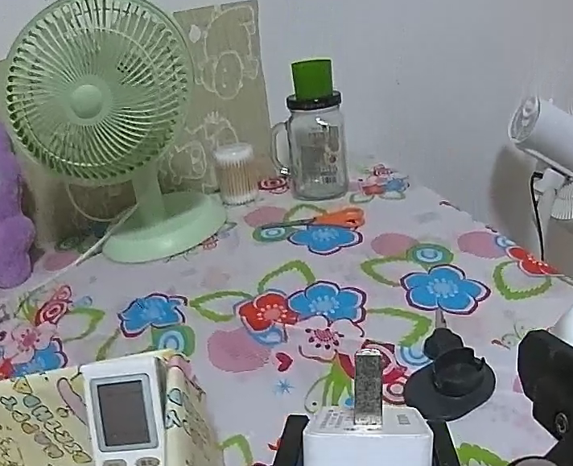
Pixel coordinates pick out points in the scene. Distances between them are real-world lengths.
The Euclidean distance from the spot at pixel (x=55, y=273) to the spot at pixel (x=470, y=318) measures 19.8 in.
The Euclidean distance from the spot at pixel (x=298, y=278) to the spot at pixel (x=52, y=335) measures 10.4 in.
The Euclidean distance from the spot at pixel (x=363, y=455) to the spot at pixel (x=16, y=204) measures 25.3 in.
